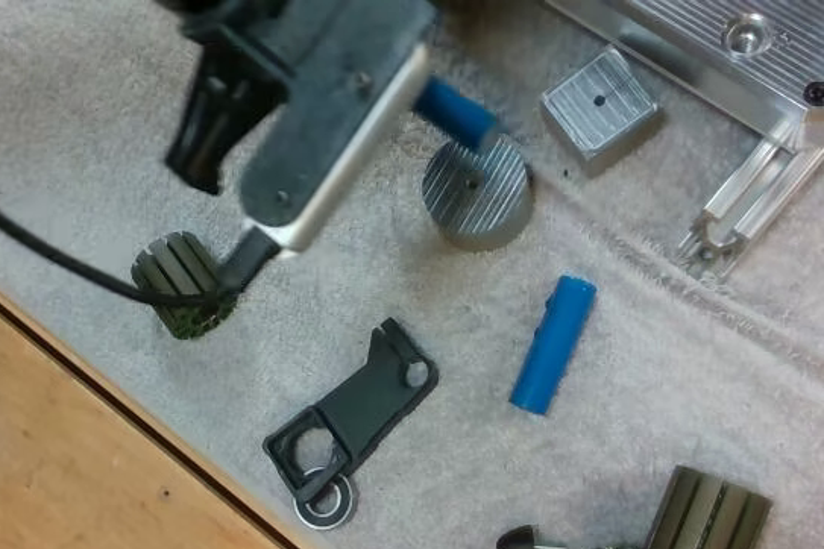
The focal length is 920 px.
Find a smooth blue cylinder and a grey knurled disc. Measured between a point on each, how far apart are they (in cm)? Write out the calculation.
Smooth blue cylinder: at (569, 304), depth ≈ 42.6 cm
Grey knurled disc: at (478, 200), depth ≈ 43.1 cm
Offset in the image plane ≈ 6.4 cm
Depth offset = 43.1 − 42.6 = 0.5 cm
Distance = √(offset in the image plane² + depth offset²) = √(6.4² + 0.5²) = 6.4 cm
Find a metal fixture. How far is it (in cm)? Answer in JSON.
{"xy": [707, 527], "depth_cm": 37.5}
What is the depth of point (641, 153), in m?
0.44
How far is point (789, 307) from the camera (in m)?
0.41
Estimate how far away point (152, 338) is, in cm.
50.5
